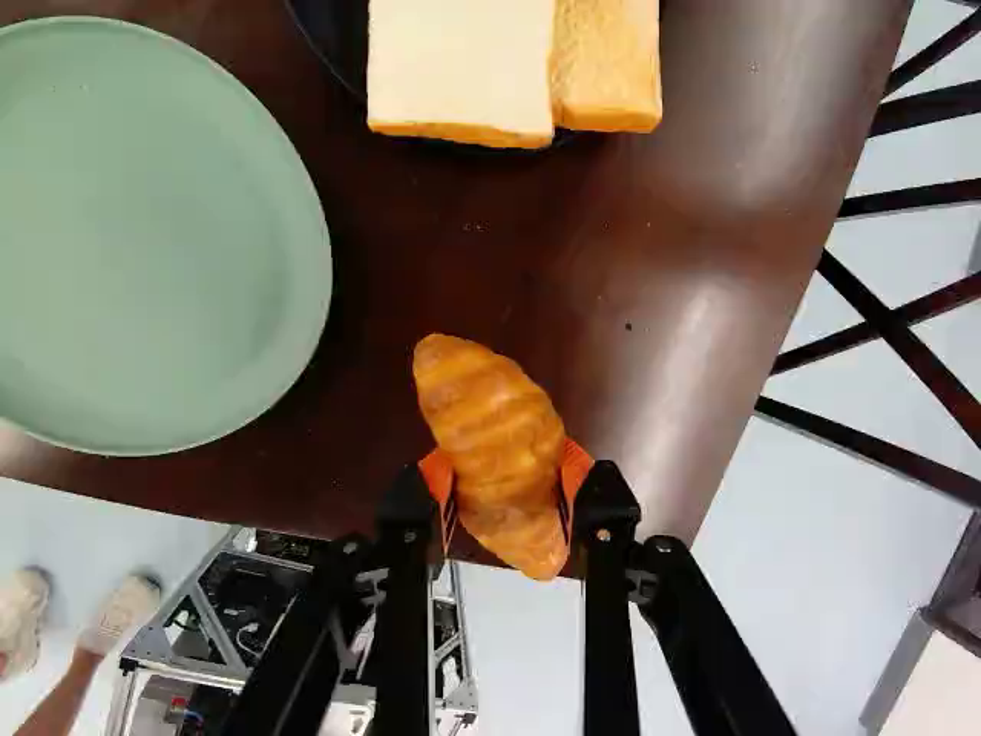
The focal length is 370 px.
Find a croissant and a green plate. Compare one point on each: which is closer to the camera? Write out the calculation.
Croissant: at (492, 420), depth ≈ 15.0 cm
Green plate: at (164, 244), depth ≈ 22.3 cm
Comparison: 15.0 < 22.3
Closer to the camera: croissant
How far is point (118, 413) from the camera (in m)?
0.239
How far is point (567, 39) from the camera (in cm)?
22.2
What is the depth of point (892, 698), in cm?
170.8
